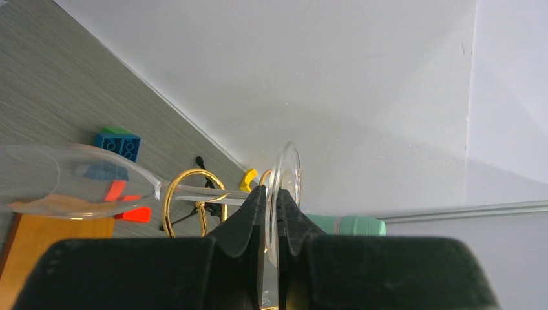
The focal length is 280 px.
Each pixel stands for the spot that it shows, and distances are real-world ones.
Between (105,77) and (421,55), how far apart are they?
0.57 meters

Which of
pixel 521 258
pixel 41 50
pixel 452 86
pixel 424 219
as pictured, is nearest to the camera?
pixel 41 50

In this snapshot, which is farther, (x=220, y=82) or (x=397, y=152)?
(x=397, y=152)

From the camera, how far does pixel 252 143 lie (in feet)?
2.48

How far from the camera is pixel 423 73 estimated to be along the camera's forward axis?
0.52 metres

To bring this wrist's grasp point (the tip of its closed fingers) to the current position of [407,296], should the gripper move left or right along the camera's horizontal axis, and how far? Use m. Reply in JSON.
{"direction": "right", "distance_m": 0.018}

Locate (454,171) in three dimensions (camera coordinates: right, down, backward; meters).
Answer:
(0.508, 0.045, -0.780)

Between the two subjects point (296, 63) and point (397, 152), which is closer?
point (296, 63)

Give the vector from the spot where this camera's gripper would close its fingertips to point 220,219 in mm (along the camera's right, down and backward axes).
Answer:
(-127, 136, -523)

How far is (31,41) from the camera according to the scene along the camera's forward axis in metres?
0.41

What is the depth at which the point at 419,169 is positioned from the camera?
78.9 cm

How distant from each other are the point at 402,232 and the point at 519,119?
574 millimetres

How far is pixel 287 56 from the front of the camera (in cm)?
51.8

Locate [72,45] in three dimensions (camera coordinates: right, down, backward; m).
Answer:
(-0.335, -0.183, -0.460)

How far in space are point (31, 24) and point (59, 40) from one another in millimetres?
36

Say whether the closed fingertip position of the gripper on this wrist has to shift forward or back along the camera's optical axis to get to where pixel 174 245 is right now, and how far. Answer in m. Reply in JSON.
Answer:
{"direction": "back", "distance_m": 0.116}

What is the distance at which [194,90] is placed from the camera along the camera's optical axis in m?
0.61

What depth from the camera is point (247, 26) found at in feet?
1.56

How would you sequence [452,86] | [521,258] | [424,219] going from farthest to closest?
1. [424,219]
2. [521,258]
3. [452,86]

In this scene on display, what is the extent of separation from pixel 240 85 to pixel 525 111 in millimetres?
593

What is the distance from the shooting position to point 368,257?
33 millimetres

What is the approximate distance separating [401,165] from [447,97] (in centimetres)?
26.3

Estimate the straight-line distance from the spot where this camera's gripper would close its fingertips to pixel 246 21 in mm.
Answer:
402

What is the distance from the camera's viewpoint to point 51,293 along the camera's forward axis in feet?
0.10

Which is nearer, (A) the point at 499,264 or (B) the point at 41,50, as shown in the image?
(B) the point at 41,50

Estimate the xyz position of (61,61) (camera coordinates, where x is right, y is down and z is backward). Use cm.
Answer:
(-33.7, -14.9, -43.8)

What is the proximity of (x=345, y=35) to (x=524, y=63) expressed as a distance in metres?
0.32
